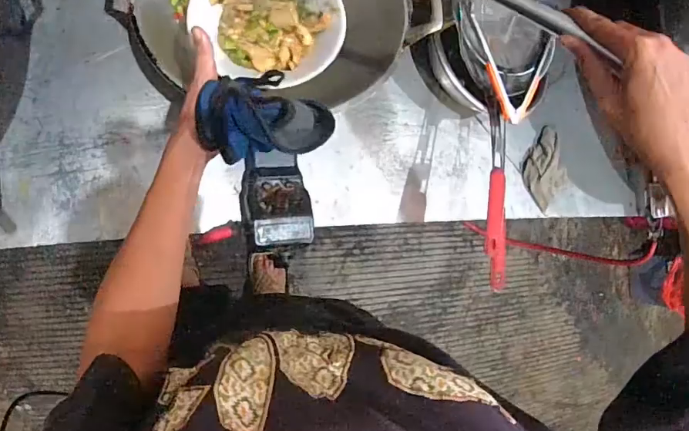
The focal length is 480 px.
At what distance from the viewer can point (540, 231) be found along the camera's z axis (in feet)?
5.365

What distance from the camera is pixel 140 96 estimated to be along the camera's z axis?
0.708 metres

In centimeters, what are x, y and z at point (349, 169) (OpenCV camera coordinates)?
(1.1, -7.9, 82.4)

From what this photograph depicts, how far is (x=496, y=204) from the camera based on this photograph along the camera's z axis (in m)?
0.749

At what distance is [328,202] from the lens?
809 millimetres

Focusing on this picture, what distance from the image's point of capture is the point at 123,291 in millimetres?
365

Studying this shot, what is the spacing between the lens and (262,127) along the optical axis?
1.383 ft

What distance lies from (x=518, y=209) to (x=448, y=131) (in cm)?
21.3

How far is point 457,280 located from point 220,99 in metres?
1.276

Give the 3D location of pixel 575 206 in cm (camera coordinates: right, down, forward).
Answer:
(53.2, -3.3, 98.9)

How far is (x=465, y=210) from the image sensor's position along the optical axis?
912mm

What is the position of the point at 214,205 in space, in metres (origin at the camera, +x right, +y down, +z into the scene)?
(-0.218, -0.017, 0.776)

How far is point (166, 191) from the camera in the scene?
1.343 ft

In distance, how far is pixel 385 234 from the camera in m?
1.494
